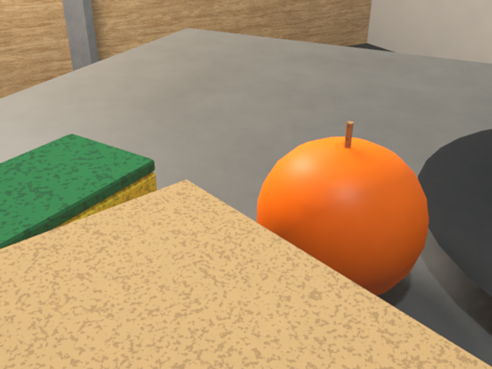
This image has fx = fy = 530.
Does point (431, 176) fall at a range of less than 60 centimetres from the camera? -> yep
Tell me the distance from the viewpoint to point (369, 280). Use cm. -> 19.3 centimetres
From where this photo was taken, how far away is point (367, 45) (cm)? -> 330.0 centimetres
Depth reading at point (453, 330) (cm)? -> 20.7 centimetres
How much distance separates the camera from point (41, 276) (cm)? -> 16.4 centimetres
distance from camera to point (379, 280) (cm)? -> 19.4 centimetres
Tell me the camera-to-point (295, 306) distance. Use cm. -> 15.2 centimetres
